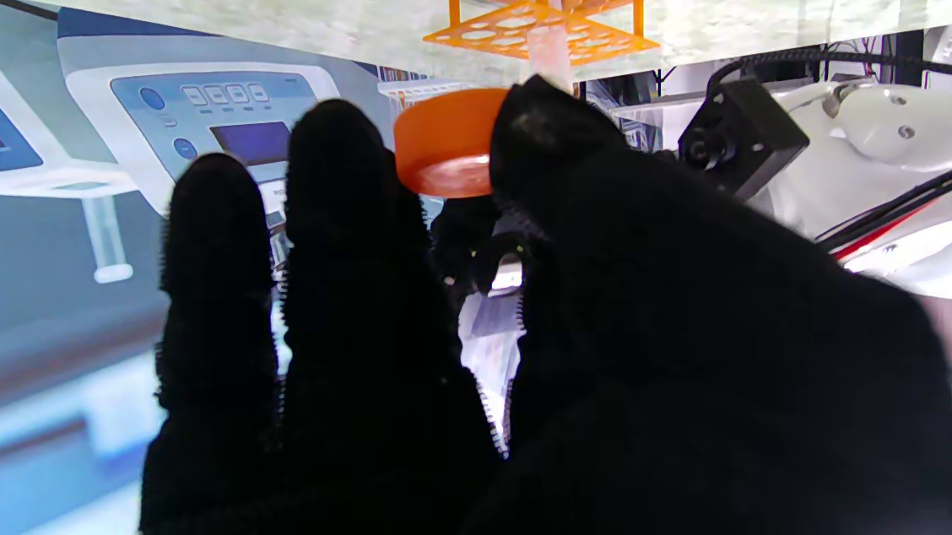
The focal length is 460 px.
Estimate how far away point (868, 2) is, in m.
0.490
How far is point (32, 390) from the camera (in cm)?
46.6
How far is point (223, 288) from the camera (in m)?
0.097
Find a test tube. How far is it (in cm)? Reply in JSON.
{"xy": [99, 207], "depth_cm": 52.1}
